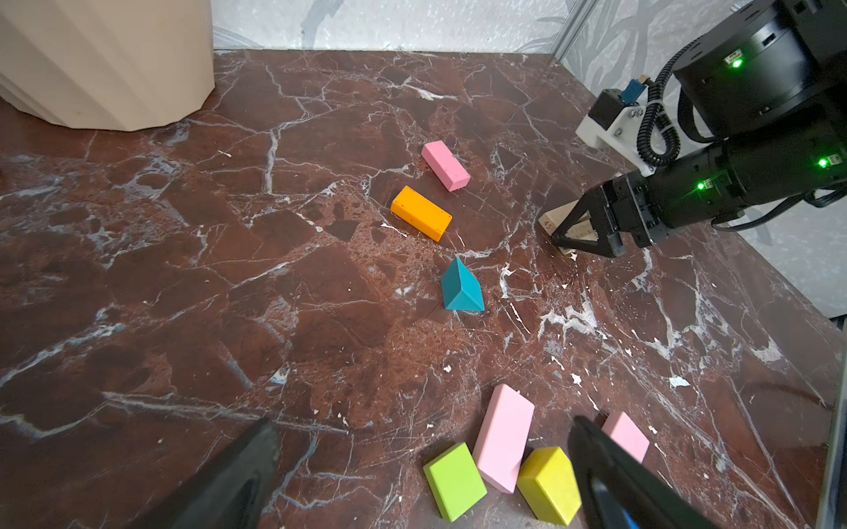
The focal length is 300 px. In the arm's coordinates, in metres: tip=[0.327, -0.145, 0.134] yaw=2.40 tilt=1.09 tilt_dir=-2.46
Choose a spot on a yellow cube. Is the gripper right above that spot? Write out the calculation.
Yellow cube: at (413, 208)
Where the gripper would land: (365, 460)
Error right in the picture: about 0.024 m
Error up in the picture: about 0.199 m
Picture right, in the arm's axes = (cos(yaw), sin(yaw)) = (cos(2.40), sin(2.40)) = (-0.737, 0.675)
Picture up, in the arm's axes = (-sin(yaw), cos(yaw)) = (-0.675, -0.737)
Move = error right * picture right + error up * picture up = 0.024 * (-0.737, 0.675) + 0.199 * (-0.675, -0.737) = (-0.152, -0.130) m
Goal = tip + move = (0.327, -0.145) + (-0.152, -0.130) = (0.175, -0.275) m
Length of the move = sqrt((-0.152)^2 + (-0.130)^2) = 0.200 m
Lined up (within 0.02 m)? 0.200 >= 0.02, so no
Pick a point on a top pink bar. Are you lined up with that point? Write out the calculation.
Top pink bar: at (451, 173)
Where the gripper would land: (365, 460)
Error right in the picture: about 0.070 m
Error up in the picture: about 0.262 m
Picture right, in the arm's axes = (cos(yaw), sin(yaw)) = (cos(2.40), sin(2.40)) = (-0.737, 0.675)
Picture up, in the arm's axes = (-sin(yaw), cos(yaw)) = (-0.675, -0.737)
Move = error right * picture right + error up * picture up = 0.070 * (-0.737, 0.675) + 0.262 * (-0.675, -0.737) = (-0.228, -0.146) m
Goal = tip + move = (0.327, -0.145) + (-0.228, -0.146) = (0.099, -0.291) m
Length of the move = sqrt((-0.228)^2 + (-0.146)^2) = 0.271 m
Lined up (within 0.02 m)? 0.271 >= 0.02, so no
